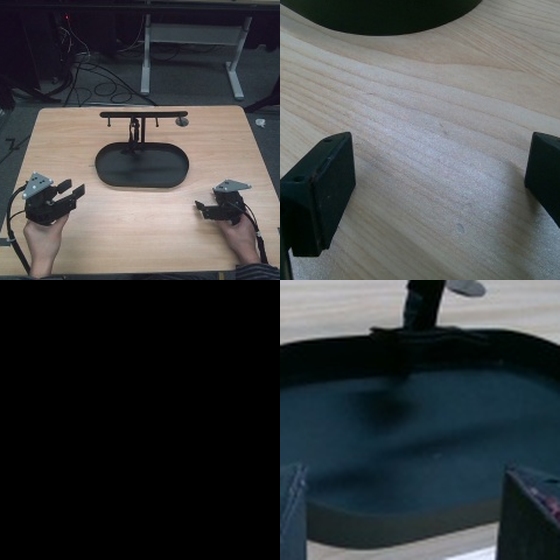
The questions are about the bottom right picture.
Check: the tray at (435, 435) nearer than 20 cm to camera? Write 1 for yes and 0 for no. 0
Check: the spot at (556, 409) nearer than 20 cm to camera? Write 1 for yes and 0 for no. 0
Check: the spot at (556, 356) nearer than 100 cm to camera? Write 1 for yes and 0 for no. 1
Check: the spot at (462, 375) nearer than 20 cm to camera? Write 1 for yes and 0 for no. 0
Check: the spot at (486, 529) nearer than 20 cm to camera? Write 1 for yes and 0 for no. 0
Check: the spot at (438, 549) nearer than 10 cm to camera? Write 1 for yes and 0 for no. 0
